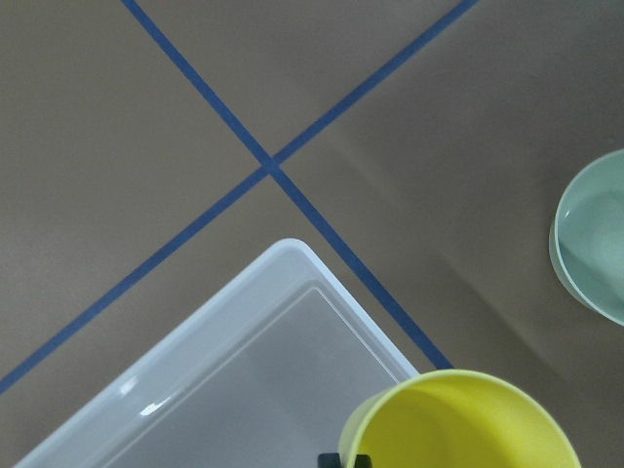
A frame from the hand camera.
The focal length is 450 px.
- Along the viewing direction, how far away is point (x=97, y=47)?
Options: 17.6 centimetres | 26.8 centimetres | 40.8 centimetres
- 40.8 centimetres
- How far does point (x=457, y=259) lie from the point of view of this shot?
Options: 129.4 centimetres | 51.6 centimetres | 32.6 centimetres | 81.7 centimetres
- 32.6 centimetres
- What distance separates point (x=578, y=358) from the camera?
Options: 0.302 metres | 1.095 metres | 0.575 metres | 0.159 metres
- 0.302 metres
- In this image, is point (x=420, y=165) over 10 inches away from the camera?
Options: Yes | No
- Yes
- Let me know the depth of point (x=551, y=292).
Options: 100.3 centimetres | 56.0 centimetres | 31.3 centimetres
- 31.3 centimetres
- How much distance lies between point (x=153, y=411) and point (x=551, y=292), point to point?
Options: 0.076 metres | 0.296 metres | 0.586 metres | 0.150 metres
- 0.296 metres
